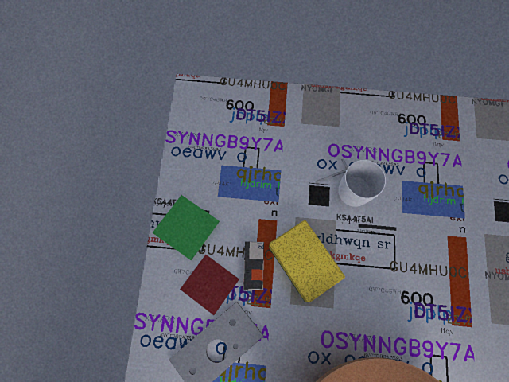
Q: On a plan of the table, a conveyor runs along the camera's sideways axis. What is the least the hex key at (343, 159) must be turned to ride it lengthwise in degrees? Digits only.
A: 22
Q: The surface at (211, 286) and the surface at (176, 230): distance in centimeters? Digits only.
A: 10.6
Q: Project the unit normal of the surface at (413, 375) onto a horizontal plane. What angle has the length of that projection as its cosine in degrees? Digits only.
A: 17
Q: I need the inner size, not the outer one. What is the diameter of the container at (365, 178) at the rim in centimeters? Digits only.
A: 5.9
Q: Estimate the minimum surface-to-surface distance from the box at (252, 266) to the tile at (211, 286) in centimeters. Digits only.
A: 0.7
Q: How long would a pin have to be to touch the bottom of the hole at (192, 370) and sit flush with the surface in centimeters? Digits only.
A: 0.4
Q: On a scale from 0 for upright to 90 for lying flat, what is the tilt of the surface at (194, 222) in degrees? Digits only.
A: 90
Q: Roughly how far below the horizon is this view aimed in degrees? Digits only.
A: 74
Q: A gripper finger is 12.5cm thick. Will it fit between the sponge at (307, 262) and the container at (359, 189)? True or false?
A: false
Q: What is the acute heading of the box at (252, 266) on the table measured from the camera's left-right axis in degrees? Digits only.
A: 89
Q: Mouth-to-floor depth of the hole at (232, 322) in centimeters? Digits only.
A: 0.6
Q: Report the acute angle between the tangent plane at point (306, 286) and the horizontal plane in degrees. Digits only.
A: 0
